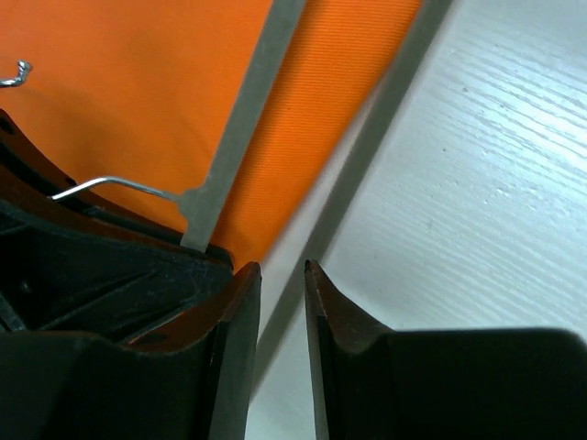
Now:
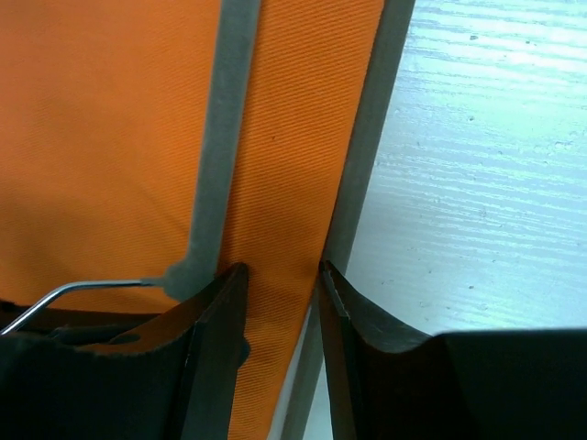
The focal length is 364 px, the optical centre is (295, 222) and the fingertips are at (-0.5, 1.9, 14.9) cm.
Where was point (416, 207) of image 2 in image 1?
[382, 204]
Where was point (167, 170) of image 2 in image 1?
[208, 112]
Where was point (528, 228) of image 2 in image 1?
[458, 247]
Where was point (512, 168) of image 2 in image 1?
[461, 197]
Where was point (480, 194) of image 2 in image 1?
[431, 209]
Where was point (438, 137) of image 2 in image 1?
[415, 156]
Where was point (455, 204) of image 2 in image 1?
[411, 211]
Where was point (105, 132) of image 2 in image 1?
[171, 71]
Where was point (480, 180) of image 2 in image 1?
[435, 198]
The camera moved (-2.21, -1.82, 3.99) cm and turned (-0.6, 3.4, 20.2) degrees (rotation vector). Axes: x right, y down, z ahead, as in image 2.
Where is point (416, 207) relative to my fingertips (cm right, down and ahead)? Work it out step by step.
In image 1: (382, 204)
Lens distortion: small
With the camera's turn undone = (382, 204) rotated by (0.6, -3.4, -20.2) degrees = (348, 176)
Shift in x = 348 − 416 = -68 px
Pixels from centre = 348 − 295 = 53 px
Depth = (focal length × move right − pixels from centre × move ahead) / shift = (364 × (-2.21) − 53 × 3.99) / (-68) = (-804.44 − 211.47) / (-68) = -1015.91 / (-68) = 14.9 cm
Right of the camera = (x − centre x) × depth / focal length = (416 − 295) × 14.9 / 364 = 5.0 cm
Down from the camera = (y − centre y) × depth / focal length = (207 − 222) × 14.9 / 364 = -0.6 cm
From the fingertips = (right, down, depth) − fingertips = (5.0, -0.6, 14.9) − (-0.5, 1.9, 14.9) = (5.5, -2.5, 0.0) cm
If I closed now, would that point be between the fingertips? no
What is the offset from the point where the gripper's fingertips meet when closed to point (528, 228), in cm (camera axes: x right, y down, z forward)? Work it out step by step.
In image 1: (458, 247)
Lens distortion: small
With the camera's turn undone = (458, 247) rotated by (0.6, -3.4, -20.2) degrees = (431, 190)
Shift in x = 431 − 528 = -97 px
Pixels from centre = 431 − 295 = 136 px
Depth = (focal length × move right − pixels from centre × move ahead) / shift = (364 × (-2.21) − 136 × 3.99) / (-97) = (-804.44 − 542.64) / (-97) = -1347.08 / (-97) = 13.9 cm
Right of the camera = (x − centre x) × depth / focal length = (528 − 295) × 13.9 / 364 = 8.9 cm
Down from the camera = (y − centre y) × depth / focal length = (228 − 222) × 13.9 / 364 = 0.2 cm
From the fingertips = (right, down, depth) − fingertips = (8.9, 0.2, 13.9) − (-0.5, 1.9, 14.9) = (9.4, -1.7, -1.0) cm
If I closed now, would that point be between the fingertips? no
